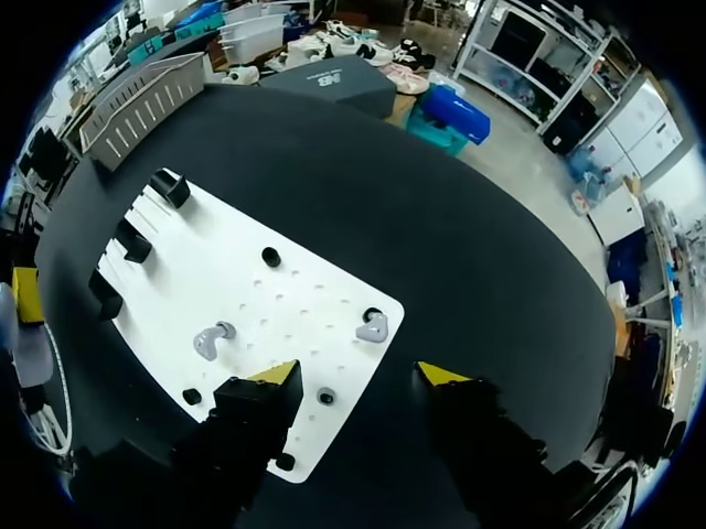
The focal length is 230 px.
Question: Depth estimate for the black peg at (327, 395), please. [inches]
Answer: 5.1 inches

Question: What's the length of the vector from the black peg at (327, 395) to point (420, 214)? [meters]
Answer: 0.160 meters

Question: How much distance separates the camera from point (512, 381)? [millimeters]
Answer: 158 millimeters

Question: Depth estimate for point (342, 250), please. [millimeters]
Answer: 174 millimeters

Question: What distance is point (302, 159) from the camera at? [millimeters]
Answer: 198 millimeters

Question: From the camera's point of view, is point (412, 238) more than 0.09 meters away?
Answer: yes

